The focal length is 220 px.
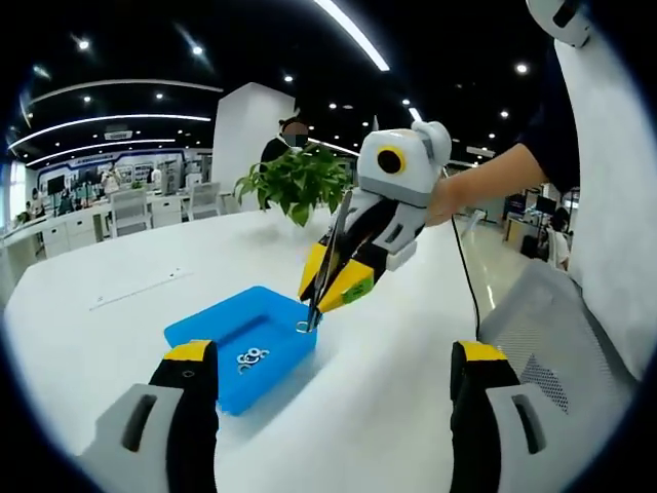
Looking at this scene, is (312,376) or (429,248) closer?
(312,376)

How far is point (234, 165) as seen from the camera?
9.529 feet

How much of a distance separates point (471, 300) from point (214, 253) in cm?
67.8

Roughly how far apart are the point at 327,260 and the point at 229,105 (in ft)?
13.016

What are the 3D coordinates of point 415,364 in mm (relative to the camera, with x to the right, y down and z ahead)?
(108, 152, 239)

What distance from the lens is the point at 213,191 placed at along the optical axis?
2.518m

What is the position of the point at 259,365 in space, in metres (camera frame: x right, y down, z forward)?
(-0.067, 0.107, 0.169)

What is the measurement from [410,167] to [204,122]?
5738 millimetres

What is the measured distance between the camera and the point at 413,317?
346 mm

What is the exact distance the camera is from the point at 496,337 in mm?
260

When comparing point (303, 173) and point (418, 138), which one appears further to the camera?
point (303, 173)

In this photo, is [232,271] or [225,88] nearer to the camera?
[232,271]

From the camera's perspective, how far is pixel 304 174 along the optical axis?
0.618 metres

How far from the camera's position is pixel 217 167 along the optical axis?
313.2 centimetres

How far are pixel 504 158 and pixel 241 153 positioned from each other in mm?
3296

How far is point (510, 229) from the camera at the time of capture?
3958 millimetres

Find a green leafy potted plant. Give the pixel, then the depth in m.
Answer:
(298, 183), 0.599 m

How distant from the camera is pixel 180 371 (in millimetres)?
61
